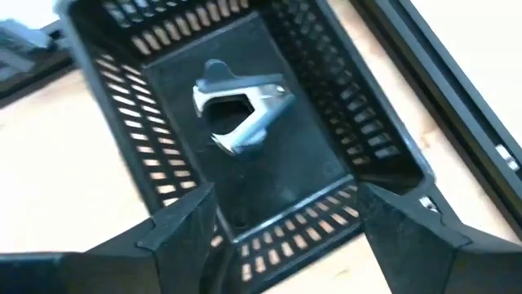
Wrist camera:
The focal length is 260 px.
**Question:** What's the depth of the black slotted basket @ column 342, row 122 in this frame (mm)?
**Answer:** About 153 mm

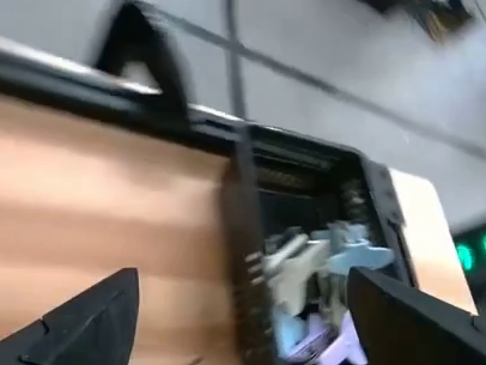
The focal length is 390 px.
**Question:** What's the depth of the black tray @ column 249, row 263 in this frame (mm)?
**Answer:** About 220 mm

